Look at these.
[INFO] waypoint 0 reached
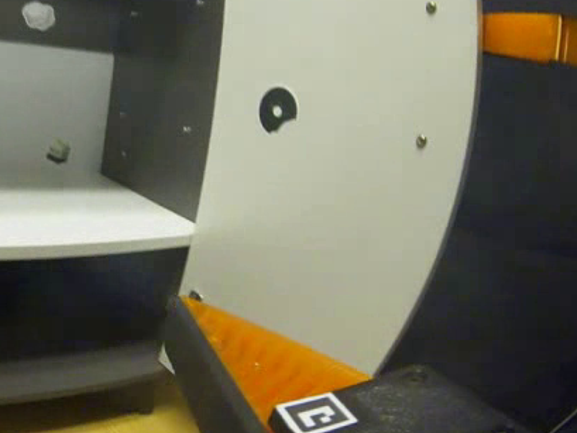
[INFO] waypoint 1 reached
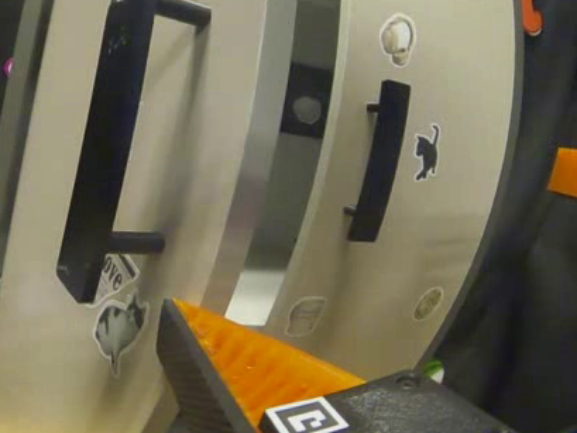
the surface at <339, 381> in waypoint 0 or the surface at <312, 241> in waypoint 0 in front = surface at <339, 381> in waypoint 0
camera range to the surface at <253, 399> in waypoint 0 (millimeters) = 107
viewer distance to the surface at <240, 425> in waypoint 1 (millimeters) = 93
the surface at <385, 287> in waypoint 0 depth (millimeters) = 323
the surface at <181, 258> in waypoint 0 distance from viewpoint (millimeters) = 472
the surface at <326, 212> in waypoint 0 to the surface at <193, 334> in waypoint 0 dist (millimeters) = 227
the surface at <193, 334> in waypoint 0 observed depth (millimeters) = 136
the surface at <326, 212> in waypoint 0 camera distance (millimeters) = 352
